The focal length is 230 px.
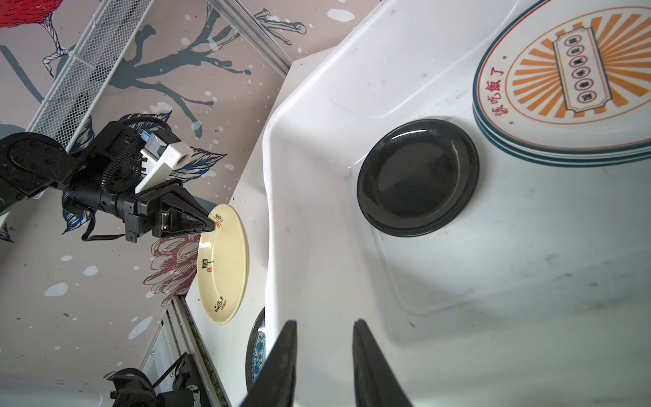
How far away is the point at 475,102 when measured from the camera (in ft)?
0.82

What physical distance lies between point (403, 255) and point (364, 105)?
0.19 meters

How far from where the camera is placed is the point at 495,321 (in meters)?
0.21

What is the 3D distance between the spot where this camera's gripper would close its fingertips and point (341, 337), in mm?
144

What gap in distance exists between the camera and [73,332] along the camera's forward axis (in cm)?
53.7

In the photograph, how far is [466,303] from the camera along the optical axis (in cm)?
22.5

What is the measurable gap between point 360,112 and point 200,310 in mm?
546

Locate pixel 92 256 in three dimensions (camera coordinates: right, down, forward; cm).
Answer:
(-53.9, 12.4, 53.1)

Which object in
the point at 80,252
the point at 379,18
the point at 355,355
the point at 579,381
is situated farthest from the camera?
the point at 80,252

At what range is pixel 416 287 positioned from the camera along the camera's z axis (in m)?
0.26

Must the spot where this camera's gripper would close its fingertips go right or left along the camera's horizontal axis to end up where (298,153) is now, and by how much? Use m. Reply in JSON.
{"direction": "left", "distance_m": 0.036}

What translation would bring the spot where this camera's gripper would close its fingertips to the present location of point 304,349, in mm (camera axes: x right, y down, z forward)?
(-15, 62, 90)

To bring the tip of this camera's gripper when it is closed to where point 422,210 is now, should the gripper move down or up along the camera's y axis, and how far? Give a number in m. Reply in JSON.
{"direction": "up", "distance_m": 0.039}

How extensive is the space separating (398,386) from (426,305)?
21.1 centimetres

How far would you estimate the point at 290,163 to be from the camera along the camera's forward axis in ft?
0.98

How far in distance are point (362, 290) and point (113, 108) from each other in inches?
24.89

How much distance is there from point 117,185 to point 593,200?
55.0 cm

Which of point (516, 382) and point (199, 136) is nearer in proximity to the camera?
point (516, 382)

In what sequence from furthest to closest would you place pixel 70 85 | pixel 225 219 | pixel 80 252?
1. pixel 80 252
2. pixel 70 85
3. pixel 225 219

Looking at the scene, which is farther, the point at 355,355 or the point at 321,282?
the point at 321,282

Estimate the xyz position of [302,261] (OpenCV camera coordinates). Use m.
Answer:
(-0.022, 0.058, 0.232)

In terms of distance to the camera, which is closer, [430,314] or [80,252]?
[430,314]

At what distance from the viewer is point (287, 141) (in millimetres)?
311

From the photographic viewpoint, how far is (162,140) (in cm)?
31.0

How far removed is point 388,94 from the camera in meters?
0.30

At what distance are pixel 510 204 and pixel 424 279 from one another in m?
0.11

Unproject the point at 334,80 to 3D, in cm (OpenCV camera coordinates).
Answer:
(1.1, -13.5, 27.8)
